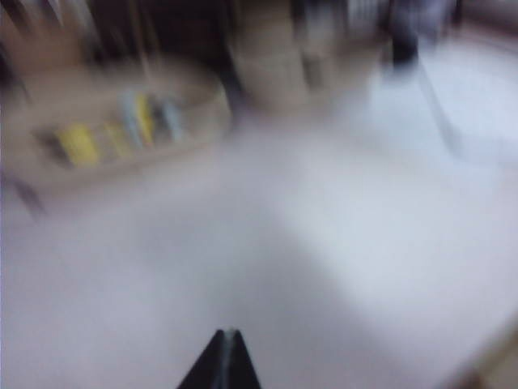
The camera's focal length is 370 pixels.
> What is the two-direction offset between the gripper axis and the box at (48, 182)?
Move 16.5 cm to the left and 5.4 cm down.
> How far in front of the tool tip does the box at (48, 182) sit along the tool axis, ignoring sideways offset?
I'd say 19.5 cm.
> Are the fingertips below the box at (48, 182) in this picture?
Yes.
